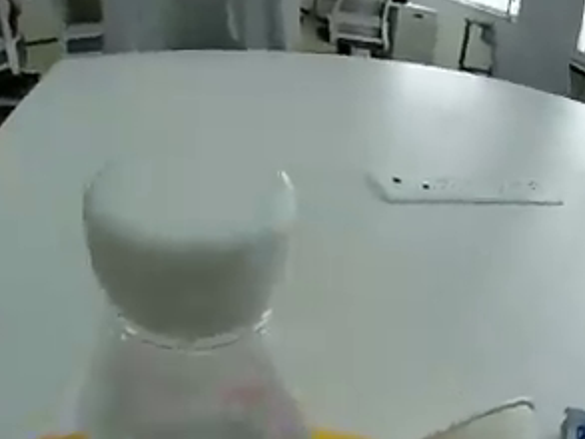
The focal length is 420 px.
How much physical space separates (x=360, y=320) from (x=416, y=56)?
3366mm

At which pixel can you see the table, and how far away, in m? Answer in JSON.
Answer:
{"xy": [144, 136], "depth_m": 0.465}

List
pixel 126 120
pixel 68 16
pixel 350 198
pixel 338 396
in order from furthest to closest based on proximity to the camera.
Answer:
pixel 68 16 → pixel 126 120 → pixel 350 198 → pixel 338 396

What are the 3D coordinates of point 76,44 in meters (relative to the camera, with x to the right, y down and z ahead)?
(-1.181, -1.045, 2.059)

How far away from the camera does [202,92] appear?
23.96 inches

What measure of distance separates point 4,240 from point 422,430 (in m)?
0.338

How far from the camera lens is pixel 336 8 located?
292.3cm

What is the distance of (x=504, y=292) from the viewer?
0.320 meters

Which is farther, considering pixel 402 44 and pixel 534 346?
pixel 402 44

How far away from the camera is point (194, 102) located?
1.876ft

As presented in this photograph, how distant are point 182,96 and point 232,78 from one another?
12.6 centimetres

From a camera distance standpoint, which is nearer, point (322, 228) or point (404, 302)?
point (404, 302)

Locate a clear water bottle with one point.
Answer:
(188, 356)

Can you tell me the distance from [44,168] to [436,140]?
49.6cm

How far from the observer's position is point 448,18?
3.326 metres

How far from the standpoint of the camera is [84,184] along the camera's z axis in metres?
0.369

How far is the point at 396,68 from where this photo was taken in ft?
2.971

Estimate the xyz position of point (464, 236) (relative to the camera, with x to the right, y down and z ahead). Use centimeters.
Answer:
(16.4, 1.3, 37.8)

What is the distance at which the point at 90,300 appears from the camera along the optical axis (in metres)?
0.253

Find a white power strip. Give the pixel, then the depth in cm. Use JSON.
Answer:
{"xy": [468, 186], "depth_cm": 46.2}
